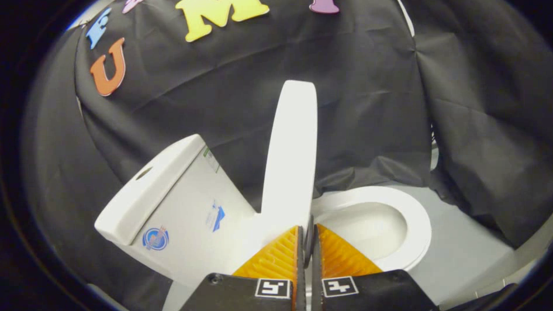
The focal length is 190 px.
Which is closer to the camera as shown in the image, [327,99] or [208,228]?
[208,228]

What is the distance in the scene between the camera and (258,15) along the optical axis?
1.983ft

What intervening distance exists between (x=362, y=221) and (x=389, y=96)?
2.482ft

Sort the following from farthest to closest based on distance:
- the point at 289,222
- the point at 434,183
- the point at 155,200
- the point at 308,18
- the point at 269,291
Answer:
the point at 434,183
the point at 308,18
the point at 155,200
the point at 289,222
the point at 269,291

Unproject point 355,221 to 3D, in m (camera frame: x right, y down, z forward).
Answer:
(0.219, 0.218, 0.471)

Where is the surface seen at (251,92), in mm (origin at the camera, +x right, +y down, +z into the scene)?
(-128, -338, 842)

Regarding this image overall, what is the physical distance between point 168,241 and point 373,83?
1053 mm

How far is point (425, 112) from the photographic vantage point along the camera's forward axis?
75.4cm

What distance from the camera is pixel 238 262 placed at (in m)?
0.363

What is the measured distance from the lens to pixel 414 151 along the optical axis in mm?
909

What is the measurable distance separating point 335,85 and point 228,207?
0.793 meters

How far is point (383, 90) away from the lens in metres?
0.804

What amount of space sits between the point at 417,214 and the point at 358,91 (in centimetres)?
75.5

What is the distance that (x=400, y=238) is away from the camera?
0.344 metres

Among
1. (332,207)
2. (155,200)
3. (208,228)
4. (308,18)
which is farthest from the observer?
(308,18)

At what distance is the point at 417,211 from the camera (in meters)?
0.351

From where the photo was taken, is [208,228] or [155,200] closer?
[155,200]

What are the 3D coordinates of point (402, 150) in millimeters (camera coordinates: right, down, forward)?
(742, -32, 938)

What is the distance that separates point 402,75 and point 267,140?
82.6 centimetres

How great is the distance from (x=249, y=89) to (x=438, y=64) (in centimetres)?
87.4

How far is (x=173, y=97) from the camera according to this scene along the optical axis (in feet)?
2.604

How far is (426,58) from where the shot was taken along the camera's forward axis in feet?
1.701
